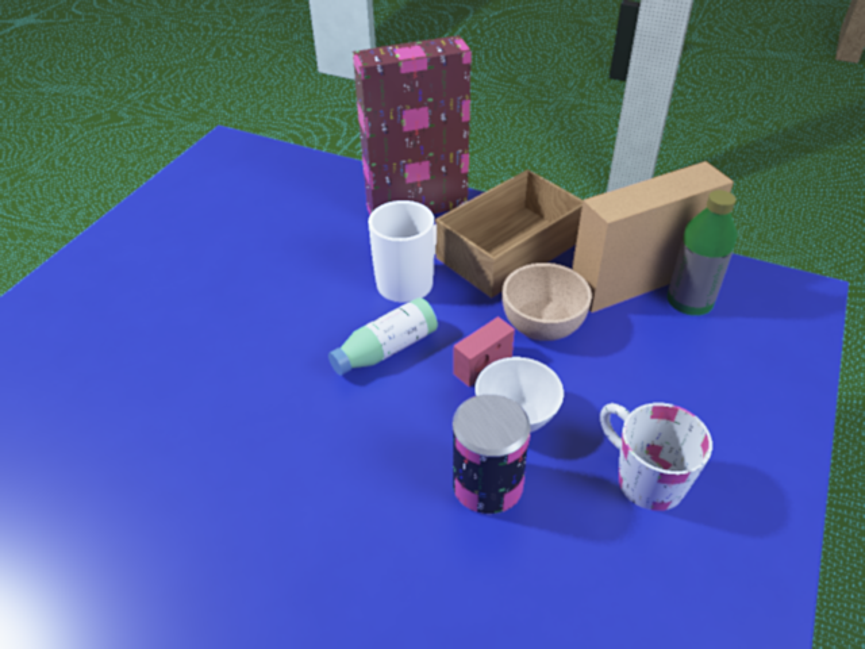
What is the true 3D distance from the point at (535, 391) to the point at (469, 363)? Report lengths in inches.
3.3 inches

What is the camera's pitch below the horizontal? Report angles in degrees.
45 degrees

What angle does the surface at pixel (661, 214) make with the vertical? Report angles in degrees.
0 degrees

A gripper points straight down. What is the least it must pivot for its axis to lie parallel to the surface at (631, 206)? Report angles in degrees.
89 degrees

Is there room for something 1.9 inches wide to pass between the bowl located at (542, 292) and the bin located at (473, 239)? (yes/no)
no

